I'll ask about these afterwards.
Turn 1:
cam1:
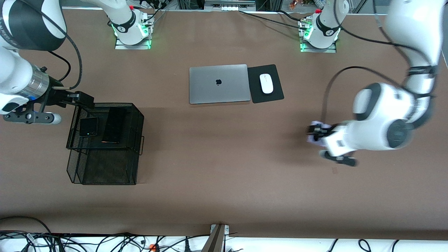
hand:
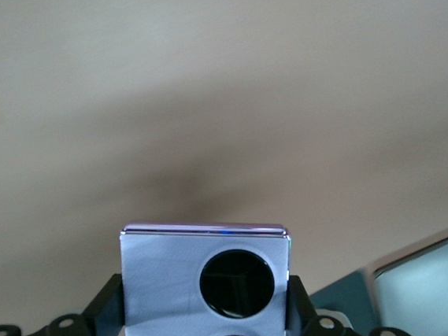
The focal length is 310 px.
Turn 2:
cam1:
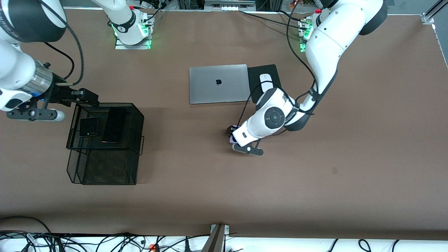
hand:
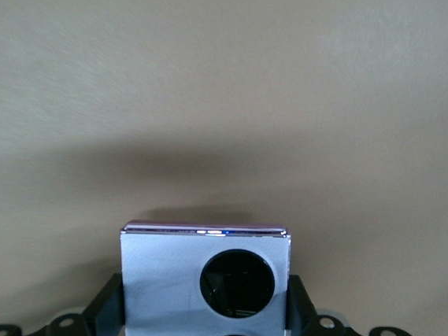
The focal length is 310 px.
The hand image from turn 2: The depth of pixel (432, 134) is 231 millimeters.
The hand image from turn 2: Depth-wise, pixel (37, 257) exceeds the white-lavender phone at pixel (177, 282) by 29 millimeters.
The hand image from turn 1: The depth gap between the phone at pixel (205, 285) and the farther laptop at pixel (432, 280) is 333 millimeters.
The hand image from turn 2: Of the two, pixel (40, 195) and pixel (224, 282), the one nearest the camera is pixel (224, 282).
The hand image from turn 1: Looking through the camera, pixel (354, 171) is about 382 millimeters away.
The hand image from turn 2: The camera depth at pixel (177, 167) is 178 millimeters.
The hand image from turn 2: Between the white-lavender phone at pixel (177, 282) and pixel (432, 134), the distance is 218 millimeters.
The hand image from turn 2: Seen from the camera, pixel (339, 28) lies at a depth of 196 millimeters.
